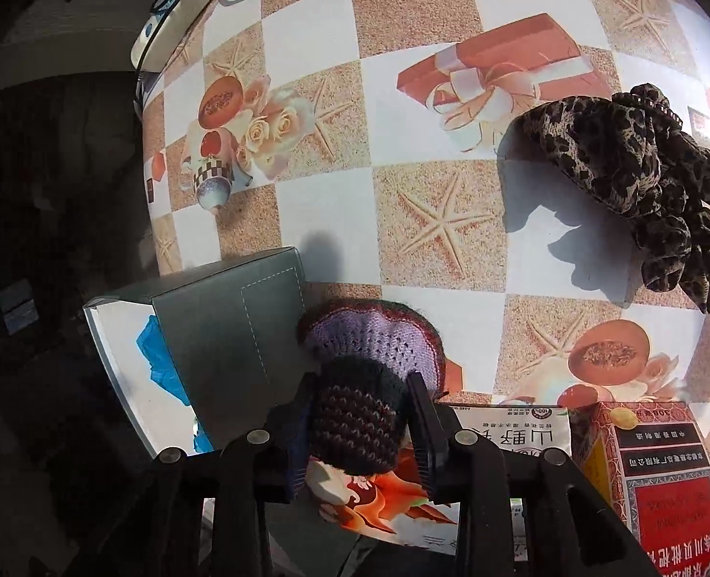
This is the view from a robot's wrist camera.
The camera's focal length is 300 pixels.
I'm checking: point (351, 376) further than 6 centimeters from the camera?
Yes.
